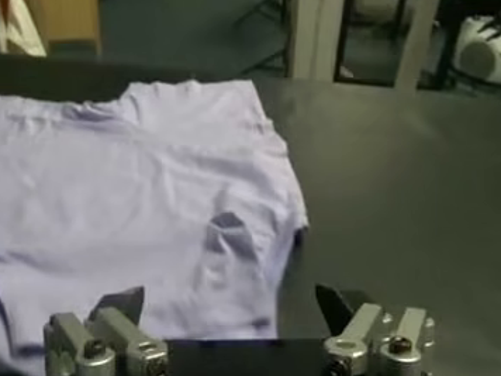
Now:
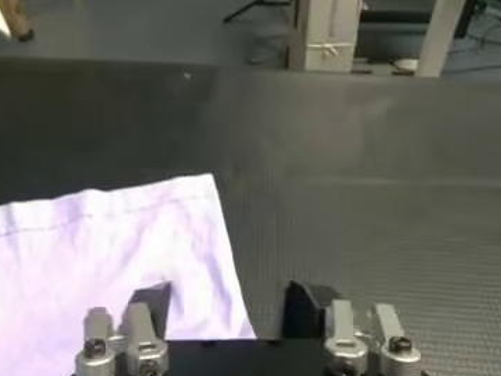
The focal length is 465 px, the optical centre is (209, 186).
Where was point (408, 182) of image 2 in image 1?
[316, 126]
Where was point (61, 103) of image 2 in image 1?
[114, 83]
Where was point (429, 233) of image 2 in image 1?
[321, 145]
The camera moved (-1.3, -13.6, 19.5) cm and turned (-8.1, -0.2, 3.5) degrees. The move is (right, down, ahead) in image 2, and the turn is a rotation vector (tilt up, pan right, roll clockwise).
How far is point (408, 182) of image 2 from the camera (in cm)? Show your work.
In image 1: (316, 126)
Lens distortion: small
With the camera's turn undone = (316, 126) rotated by (8.1, 0.2, -3.5) degrees = (315, 51)
Shift in y = 51 − 182 = -131 px
Pixels from centre = 51 − 186 = -135 px
Depth = (focal length × move down − pixels from centre × move ahead) / shift = (465 × (-13.6) − (-135) × 19.5) / (-131) = (-6324 − (-2632.5)) / (-131) = -3691.5 / (-131) = 28.2 cm
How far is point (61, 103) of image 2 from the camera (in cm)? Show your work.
In image 1: (114, 83)
Lens distortion: small
With the camera's turn undone = (114, 83) rotated by (8.1, 0.2, -3.5) degrees = (103, 18)
Shift in y = 18 − 103 = -85 px
Pixels from centre = 18 − 186 = -168 px
Depth = (focal length × move down − pixels from centre × move ahead) / shift = (465 × (-13.6) − (-168) × 19.5) / (-85) = (-6324 − (-3276)) / (-85) = -3048 / (-85) = 35.9 cm
